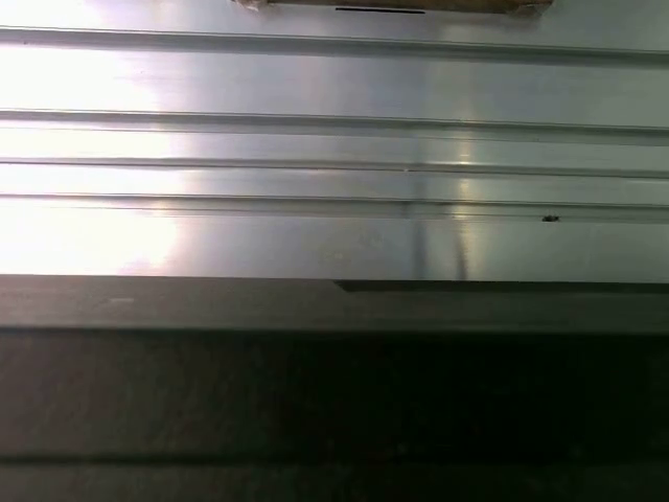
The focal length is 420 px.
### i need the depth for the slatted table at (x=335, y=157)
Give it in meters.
0.206 m.

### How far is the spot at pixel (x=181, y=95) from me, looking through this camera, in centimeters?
It's about 20.0 cm away.

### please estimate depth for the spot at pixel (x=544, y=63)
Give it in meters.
Maybe 0.209 m.

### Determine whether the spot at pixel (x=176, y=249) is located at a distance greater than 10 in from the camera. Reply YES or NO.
NO

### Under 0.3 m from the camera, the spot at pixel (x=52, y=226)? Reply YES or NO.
YES

